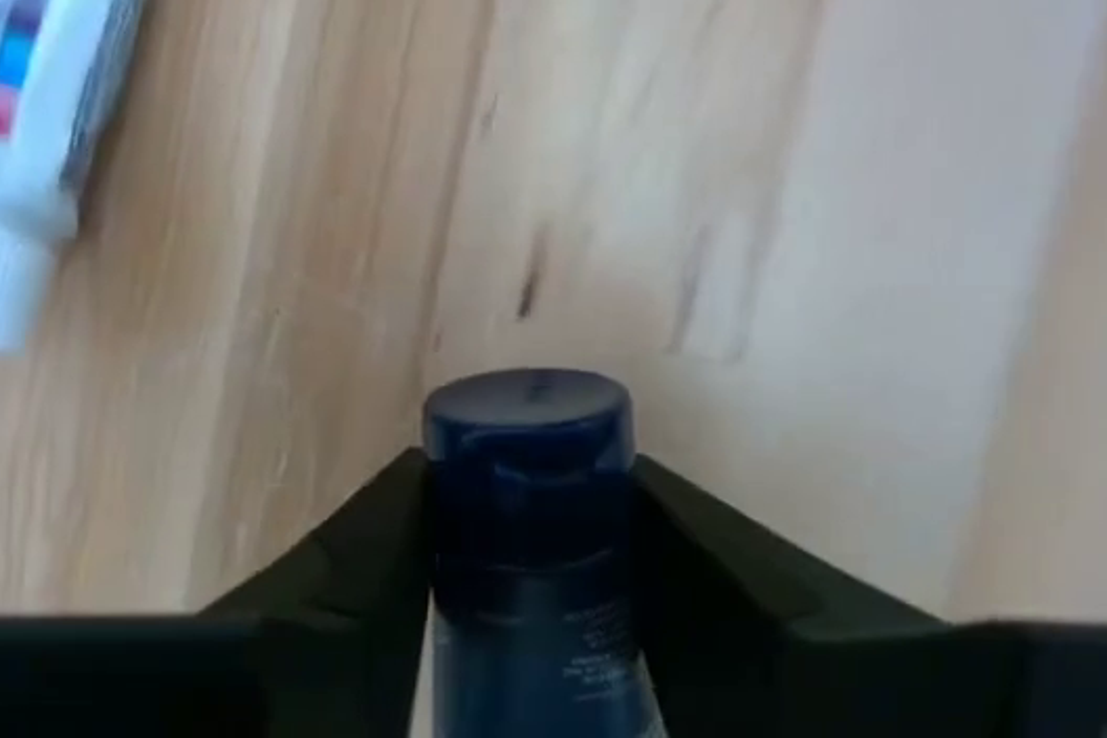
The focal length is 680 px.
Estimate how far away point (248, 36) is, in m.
0.118
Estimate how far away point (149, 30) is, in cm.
11.9
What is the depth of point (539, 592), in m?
0.087
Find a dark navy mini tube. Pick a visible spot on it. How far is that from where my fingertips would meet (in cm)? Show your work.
Where the fingertips would meet: at (527, 481), depth ~ 10.9 cm
Dark navy mini tube: at (529, 430), depth ~ 8.6 cm
Ahead = object depth - fingertip depth = 8.6 - 10.9 = -2.3 cm
Right of the fingertips ~ -0.2 cm
Down from the fingertips ~ -1.0 cm
Total distance = sqrt(ahead**2 + right**2 + down**2) = sqrt((-2.3)**2 + (-0.2)**2 + (-1.0)**2) = 2.5 cm
